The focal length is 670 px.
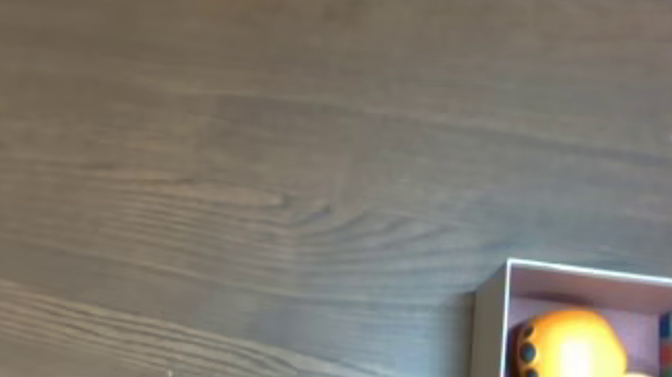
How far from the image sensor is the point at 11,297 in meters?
0.512

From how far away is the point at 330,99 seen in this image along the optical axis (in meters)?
0.586

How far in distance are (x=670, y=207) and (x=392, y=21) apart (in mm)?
270

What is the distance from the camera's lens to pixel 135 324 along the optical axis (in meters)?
0.508

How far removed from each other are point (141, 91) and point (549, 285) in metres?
0.367

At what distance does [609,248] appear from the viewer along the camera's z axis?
0.546 m

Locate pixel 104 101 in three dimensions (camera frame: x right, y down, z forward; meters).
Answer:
(-0.207, -0.078, 0.580)

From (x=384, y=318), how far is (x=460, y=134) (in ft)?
0.549

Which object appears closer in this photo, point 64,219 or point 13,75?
point 64,219

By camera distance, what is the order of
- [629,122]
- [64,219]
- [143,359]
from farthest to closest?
[629,122]
[64,219]
[143,359]

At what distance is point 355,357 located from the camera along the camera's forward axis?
1.662 feet

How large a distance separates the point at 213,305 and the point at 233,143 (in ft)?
0.463

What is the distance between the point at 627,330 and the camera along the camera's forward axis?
20.40 inches

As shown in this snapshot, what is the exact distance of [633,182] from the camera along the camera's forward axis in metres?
0.567

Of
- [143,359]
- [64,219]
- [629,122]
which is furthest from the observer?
[629,122]

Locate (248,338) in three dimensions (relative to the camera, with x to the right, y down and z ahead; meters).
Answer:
(-0.068, 0.116, 0.508)

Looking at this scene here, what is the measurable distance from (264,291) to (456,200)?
169 mm

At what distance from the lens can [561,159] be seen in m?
0.572

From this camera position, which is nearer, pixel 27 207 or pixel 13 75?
pixel 27 207

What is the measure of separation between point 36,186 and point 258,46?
23.2 cm

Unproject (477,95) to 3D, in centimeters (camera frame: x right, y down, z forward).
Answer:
(11.5, -7.7, 59.1)

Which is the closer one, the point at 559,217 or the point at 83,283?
the point at 83,283

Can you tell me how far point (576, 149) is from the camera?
0.576 metres
